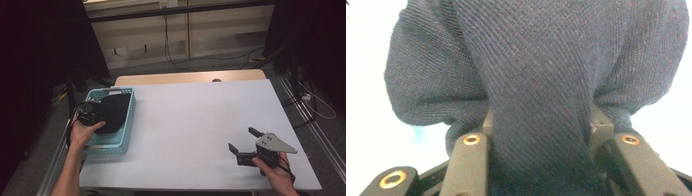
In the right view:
(1) How long would a straight line from the surface at (x=431, y=100) to the navy cloth located at (x=538, y=101) be in metres?
Solution: ~0.055 meters
(2) Is the distance from the camera to the surface at (x=431, y=100) smaller than the distance from the camera to the surface at (x=560, y=82)? Answer yes or no.
Solution: no
(3) Depth reading at the navy cloth located at (x=538, y=101) in metres?
Solution: ~0.068 meters
(4) What distance is there between the surface at (x=528, y=188) and the surface at (x=560, y=82) in metres?
Solution: ~0.046 meters
(5) How long would a straight line from the surface at (x=548, y=138) to the surface at (x=610, y=128) be in metres?
Solution: ~0.027 meters
(6) how far away is the surface at (x=528, y=188) from the camera in this shot
Measure in metres.
Solution: ~0.079 meters
(7) Depth to the surface at (x=548, y=138), please. Measure in metres.
Solution: ~0.071 meters
(8) What's the range from the camera to the surface at (x=610, y=128) in metres?
Solution: ~0.077 meters
